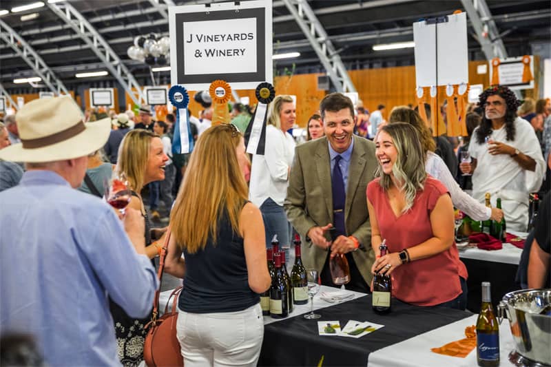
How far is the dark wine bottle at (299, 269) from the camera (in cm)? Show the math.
Edges: (295, 234), (303, 304)
Physical size ~ 31.1 cm
Size in pixels = sqrt((303 - 295)**2 + (304 - 234)**2) = 70 px
Focal length ~ 580 px
Depth = focal length * physical size / size in pixels = 580 * 31.1 / 70 = 257.7 cm
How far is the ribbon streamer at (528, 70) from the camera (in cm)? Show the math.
Edges: (527, 55), (527, 83)
Physical size ~ 36.5 cm
Size in pixels = 83 - 55 = 28 px
Depth = focal length * physical size / size in pixels = 580 * 36.5 / 28 = 756.1 cm
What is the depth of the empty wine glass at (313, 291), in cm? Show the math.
Edges: (312, 270), (311, 319)
Physical size ~ 19.8 cm
Size in pixels = sqrt((312 - 311)**2 + (319 - 270)**2) = 49 px
Depth = focal length * physical size / size in pixels = 580 * 19.8 / 49 = 234.4 cm
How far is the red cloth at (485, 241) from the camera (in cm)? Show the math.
Edges: (468, 238), (502, 245)
Physical size ~ 21.4 cm
Size in pixels = sqrt((502 - 468)**2 + (245 - 238)**2) = 35 px
Depth = focal length * physical size / size in pixels = 580 * 21.4 / 35 = 354.6 cm
